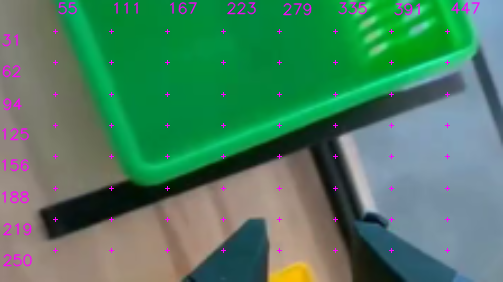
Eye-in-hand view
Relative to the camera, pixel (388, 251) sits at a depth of 84 mm.
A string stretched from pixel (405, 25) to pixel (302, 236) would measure 216 mm.
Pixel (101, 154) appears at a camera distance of 334 mm.
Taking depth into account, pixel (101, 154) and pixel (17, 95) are 67 mm apart.
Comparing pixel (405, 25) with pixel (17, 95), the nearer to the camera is pixel (405, 25).
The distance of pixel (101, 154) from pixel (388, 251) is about 283 mm.
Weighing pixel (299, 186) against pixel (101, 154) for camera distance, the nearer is pixel (101, 154).
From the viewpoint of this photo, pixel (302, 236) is 383 mm away.
